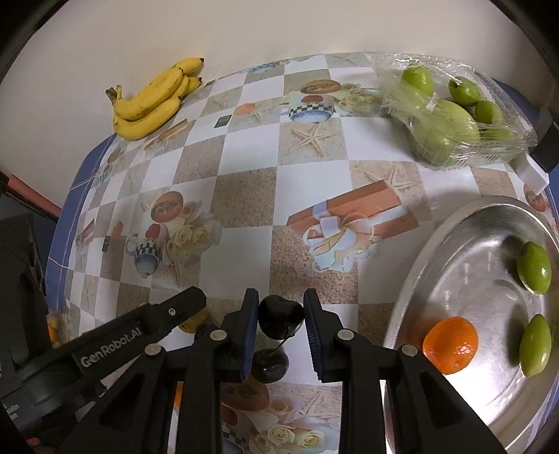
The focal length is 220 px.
camera to the checkered tablecloth at <244, 195> distance pls
(in cm) Digits only. -> 19.6
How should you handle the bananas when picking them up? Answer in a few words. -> Gently, to avoid bruising them
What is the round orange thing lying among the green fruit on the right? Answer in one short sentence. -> It looks like an orange or a similar citrus fruit.
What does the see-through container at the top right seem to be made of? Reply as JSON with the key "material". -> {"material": "clear plastic"}
Find the depth of the spot at pixel <326, 95>. (in cm) Digits only. -> 21.4
So which is further, the spot at pixel <258, 132> or the spot at pixel <347, 267>? -> spot at pixel <258, 132>
Can you tell me which is farther away, the spot at pixel <191, 101> or the spot at pixel <145, 236>? -> spot at pixel <191, 101>
